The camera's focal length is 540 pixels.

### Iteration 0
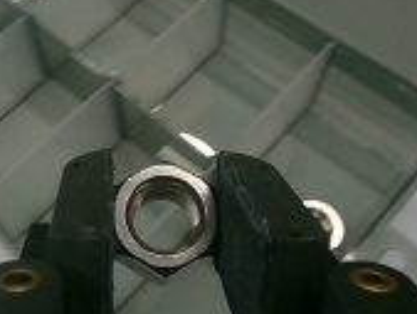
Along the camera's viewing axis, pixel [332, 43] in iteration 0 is 201 millimeters out.
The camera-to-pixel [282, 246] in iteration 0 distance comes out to 73 millimeters.

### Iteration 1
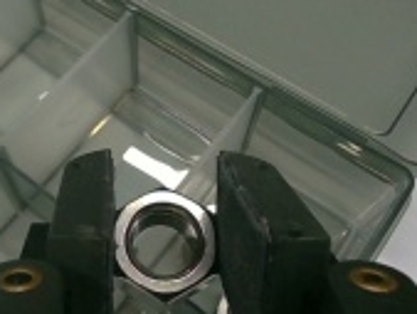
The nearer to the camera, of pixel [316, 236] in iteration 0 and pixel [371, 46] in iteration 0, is pixel [316, 236] in iteration 0.
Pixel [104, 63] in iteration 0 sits 243 millimeters from the camera.
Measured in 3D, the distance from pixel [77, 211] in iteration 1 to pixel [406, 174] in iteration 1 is 107 millimeters.
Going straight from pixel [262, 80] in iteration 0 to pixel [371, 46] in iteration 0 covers 49 millimeters.
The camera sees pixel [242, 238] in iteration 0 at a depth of 83 millimeters.
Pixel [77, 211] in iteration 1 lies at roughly 80 millimeters from the camera.
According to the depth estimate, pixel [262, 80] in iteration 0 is 240 millimeters from the camera.
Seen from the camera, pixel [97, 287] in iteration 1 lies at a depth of 73 millimeters.
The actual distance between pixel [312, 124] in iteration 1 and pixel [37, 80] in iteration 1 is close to 106 millimeters.
